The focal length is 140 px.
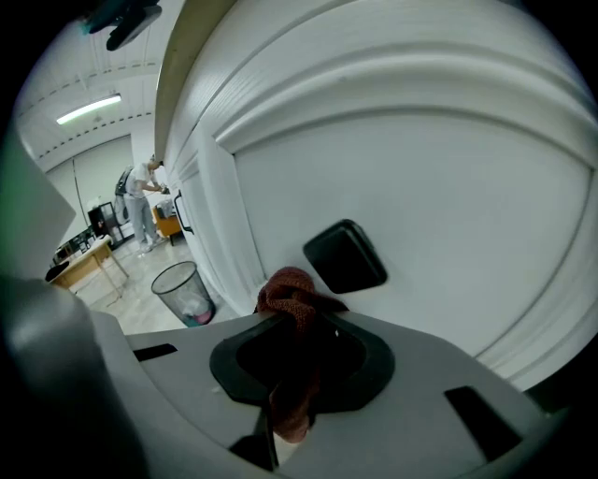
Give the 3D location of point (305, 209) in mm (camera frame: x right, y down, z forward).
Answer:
(1, -15, 75)

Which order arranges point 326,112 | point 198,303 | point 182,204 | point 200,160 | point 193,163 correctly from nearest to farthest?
point 326,112
point 200,160
point 193,163
point 182,204
point 198,303

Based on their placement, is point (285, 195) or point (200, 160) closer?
point (285, 195)

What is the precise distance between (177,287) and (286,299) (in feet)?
1.943

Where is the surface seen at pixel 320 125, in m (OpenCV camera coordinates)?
(0.008, -0.047, 0.050)

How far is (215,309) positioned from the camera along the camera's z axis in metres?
0.628

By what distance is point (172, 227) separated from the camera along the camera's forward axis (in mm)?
1354

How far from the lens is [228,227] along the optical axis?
0.377 feet

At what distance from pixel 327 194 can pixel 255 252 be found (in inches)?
3.66

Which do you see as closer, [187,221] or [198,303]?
[187,221]

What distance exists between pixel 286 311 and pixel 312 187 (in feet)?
0.268

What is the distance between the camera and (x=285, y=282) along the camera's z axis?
0.101 metres

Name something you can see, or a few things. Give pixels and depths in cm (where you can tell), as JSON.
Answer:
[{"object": "black square handle", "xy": [345, 255]}, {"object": "bunched cloth", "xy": [291, 297], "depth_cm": 9.8}]

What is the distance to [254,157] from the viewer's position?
8.2 cm

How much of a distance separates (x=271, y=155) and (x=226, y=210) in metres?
0.063

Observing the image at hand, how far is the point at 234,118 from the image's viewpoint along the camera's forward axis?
0.062 meters

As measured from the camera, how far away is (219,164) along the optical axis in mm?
92

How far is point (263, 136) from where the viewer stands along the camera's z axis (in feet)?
0.212
